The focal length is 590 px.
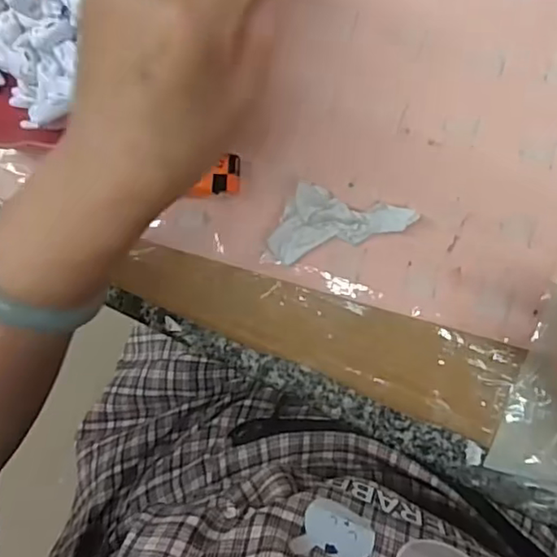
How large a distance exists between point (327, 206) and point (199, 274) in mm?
86

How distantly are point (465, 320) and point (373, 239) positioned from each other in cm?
6.8

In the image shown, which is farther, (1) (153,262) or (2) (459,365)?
(1) (153,262)

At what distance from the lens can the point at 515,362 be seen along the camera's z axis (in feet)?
1.025

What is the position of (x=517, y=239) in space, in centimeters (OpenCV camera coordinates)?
(13.3, -2.2, 31.2)

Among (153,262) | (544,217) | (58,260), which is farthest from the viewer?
(153,262)

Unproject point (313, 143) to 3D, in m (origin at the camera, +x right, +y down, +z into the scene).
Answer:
(0.021, -0.079, 0.331)

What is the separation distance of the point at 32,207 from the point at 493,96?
24.3cm

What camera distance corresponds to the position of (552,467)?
312 mm

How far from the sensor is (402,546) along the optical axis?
27.0 centimetres

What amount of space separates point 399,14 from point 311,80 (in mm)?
65

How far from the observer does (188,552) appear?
0.252m

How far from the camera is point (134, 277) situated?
0.357 metres

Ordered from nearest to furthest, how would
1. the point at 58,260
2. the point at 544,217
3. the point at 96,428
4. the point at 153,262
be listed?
the point at 58,260
the point at 544,217
the point at 153,262
the point at 96,428

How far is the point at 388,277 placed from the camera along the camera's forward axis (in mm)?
324

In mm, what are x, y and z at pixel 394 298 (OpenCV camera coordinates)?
(66, 10, 323)

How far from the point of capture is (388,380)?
0.328 m

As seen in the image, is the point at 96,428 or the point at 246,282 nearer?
the point at 246,282

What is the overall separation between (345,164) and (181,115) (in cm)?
13.1

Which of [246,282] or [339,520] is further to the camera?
[246,282]

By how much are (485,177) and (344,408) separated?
0.153 meters

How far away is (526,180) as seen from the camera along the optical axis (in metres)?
0.311

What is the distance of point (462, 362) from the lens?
31.9cm
